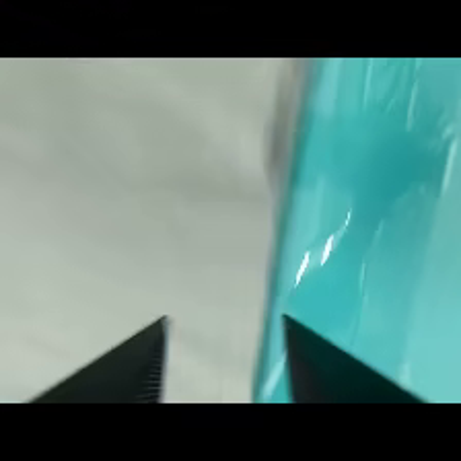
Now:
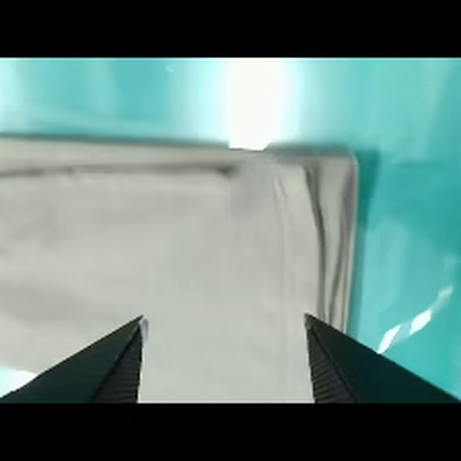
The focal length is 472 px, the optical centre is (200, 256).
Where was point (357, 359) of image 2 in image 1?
on the gripper
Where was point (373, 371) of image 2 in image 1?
on the gripper
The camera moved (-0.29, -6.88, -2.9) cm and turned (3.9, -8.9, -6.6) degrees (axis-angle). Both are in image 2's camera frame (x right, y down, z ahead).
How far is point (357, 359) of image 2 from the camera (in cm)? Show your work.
Same point in image 1: it moves with the camera, so can't triangulate
Estimated depth ≈ 15.1 cm
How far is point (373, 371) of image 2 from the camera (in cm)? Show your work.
Same point in image 1: it moves with the camera, so can't triangulate
Estimated depth ≈ 14.1 cm
